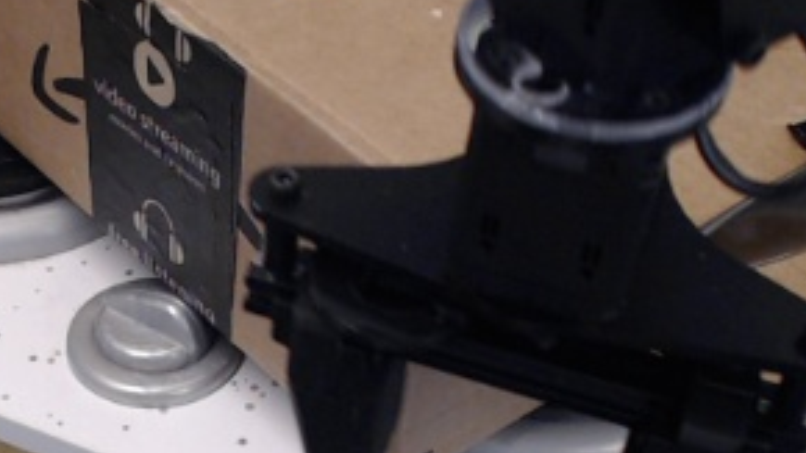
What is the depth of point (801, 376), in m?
0.268
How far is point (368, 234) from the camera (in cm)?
28.1
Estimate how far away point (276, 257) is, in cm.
29.7
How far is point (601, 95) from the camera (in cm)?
23.1
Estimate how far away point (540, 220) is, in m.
0.258
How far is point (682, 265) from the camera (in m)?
0.279
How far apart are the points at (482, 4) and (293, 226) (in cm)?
5.4
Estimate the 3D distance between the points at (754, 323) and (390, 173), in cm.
6.6
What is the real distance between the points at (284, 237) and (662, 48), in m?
0.084
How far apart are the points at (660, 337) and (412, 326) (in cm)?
4.5
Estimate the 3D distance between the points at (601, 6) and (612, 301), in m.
0.056
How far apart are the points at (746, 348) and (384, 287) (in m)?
0.064
